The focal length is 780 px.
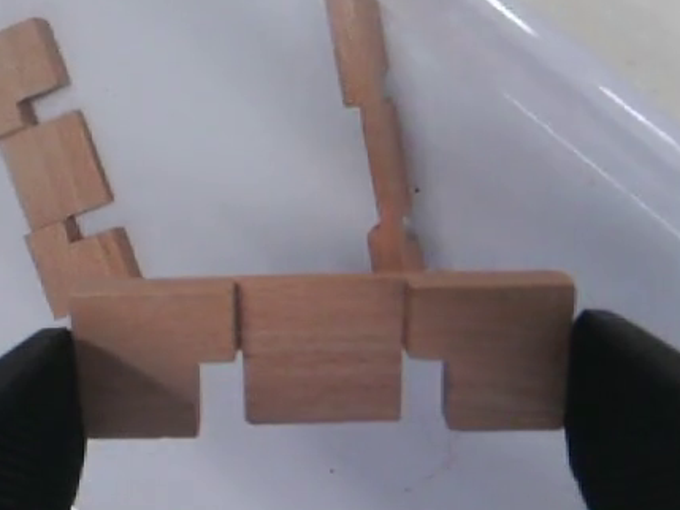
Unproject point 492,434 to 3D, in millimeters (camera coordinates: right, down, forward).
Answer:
(36, 43, 194)

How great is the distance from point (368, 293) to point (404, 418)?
0.085 m

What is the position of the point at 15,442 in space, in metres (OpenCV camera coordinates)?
(-0.040, 0.023, 0.096)

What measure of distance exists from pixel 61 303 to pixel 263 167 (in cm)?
6.7

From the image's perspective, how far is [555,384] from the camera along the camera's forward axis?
125 millimetres

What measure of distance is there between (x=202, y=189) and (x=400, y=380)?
0.090 metres

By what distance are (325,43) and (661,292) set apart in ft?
0.307

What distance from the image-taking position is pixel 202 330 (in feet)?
0.394

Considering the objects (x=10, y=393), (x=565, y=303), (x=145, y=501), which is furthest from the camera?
(x=145, y=501)

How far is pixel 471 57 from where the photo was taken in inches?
6.89

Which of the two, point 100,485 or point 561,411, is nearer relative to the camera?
point 561,411

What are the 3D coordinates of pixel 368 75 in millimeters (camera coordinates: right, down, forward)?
(6, -40, 172)

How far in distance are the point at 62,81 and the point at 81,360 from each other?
0.335 ft

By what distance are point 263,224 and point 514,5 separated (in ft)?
0.254

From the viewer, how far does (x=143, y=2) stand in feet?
0.618

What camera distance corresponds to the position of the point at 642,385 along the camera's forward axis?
100mm

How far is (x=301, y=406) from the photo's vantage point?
127 millimetres

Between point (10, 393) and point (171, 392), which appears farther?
point (171, 392)

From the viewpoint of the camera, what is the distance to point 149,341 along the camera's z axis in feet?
0.393

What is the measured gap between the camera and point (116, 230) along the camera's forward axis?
0.200 metres

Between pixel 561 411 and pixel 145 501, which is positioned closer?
pixel 561 411

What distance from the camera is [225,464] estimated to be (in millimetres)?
211

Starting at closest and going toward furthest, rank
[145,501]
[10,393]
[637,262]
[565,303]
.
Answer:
[10,393] → [565,303] → [637,262] → [145,501]
